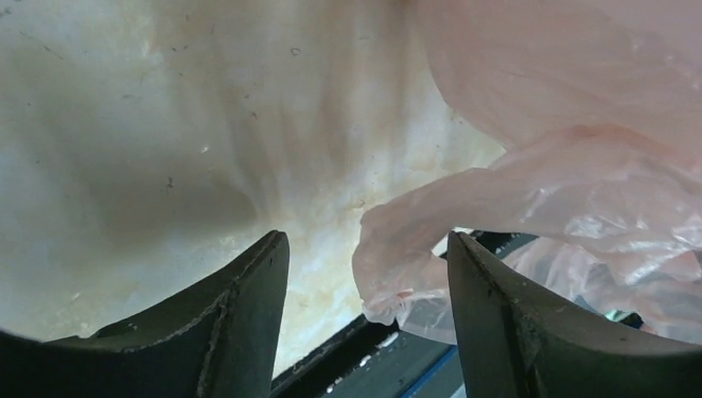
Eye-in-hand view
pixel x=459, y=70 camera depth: 0.148 m
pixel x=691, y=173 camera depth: 0.114 m
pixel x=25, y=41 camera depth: 0.095 m
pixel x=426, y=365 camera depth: 0.304 m
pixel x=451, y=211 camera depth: 0.141 m
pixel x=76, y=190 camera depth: 0.114 m
